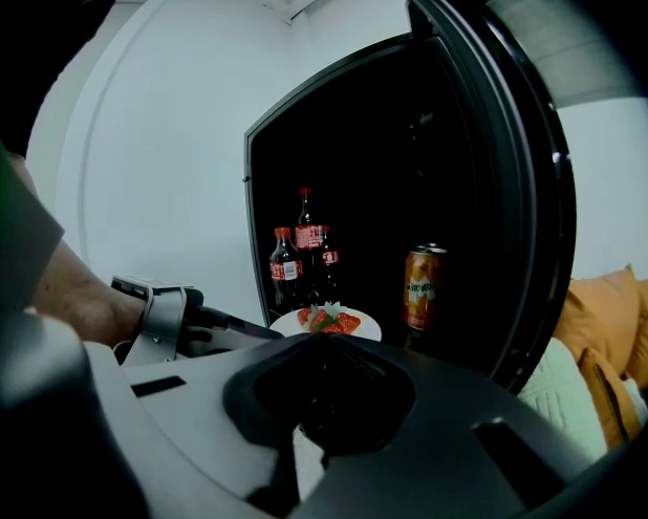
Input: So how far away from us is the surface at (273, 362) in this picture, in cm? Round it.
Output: 7 centimeters
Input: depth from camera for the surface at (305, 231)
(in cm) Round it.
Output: 23 centimeters
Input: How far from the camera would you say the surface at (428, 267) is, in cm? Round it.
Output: 13 centimeters
